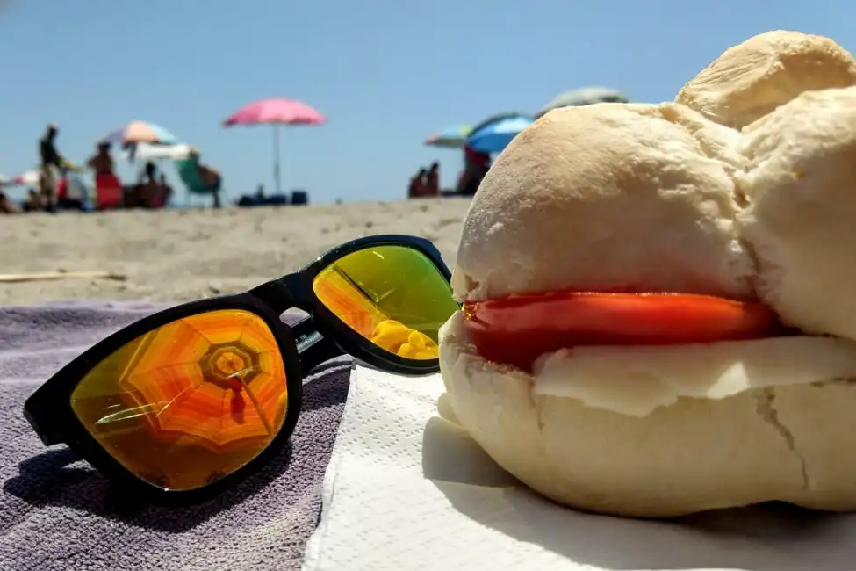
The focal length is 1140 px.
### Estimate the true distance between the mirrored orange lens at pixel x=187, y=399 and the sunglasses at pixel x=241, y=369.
0.7 in

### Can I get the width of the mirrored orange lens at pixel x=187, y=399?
2.1 in

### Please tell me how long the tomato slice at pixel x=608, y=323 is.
2.5 in

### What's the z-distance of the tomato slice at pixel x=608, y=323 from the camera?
9.2 in

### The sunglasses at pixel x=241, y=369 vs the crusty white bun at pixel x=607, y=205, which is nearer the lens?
the crusty white bun

